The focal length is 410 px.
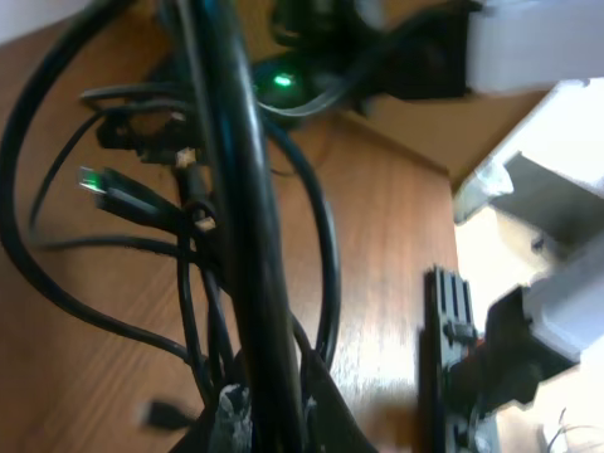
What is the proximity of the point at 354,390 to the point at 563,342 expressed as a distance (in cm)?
20.9

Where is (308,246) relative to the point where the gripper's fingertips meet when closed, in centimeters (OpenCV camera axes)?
(1.4, -0.7, 48.3)

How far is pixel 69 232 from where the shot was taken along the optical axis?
0.440 m

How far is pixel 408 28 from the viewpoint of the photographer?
0.269 m

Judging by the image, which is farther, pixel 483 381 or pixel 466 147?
pixel 466 147

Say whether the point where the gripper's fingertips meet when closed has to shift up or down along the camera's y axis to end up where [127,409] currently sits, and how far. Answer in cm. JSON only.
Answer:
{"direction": "down", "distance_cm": 12.7}

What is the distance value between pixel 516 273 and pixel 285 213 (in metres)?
2.228

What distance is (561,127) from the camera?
254.5 centimetres

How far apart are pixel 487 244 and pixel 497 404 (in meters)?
2.257

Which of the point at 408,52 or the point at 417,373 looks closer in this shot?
the point at 408,52

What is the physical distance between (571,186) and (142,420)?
2.990 m

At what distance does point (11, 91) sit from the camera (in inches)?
21.57

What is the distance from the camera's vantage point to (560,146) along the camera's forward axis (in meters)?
2.614

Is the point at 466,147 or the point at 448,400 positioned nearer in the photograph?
the point at 448,400

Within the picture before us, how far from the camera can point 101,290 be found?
411mm

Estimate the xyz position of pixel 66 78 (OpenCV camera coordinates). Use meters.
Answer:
(-0.363, -0.228, 0.610)

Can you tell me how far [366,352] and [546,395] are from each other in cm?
174.1

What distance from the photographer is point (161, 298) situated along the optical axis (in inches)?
17.01

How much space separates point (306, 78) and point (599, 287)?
0.938ft

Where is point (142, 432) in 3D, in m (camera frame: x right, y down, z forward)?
(-0.137, 0.177, 0.343)

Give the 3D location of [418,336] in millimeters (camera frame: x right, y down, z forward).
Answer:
(153, 146, 545)

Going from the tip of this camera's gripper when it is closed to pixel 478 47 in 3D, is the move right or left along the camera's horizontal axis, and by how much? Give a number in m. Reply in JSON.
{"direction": "right", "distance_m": 0.116}

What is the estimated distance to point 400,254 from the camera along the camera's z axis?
2.123ft

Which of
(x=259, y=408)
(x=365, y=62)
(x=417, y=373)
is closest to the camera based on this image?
(x=259, y=408)

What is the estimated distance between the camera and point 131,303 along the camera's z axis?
41.5 cm

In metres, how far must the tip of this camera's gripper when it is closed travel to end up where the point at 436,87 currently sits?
0.242

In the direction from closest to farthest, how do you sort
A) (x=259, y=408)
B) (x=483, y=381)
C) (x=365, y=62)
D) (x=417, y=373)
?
(x=259, y=408) → (x=365, y=62) → (x=483, y=381) → (x=417, y=373)
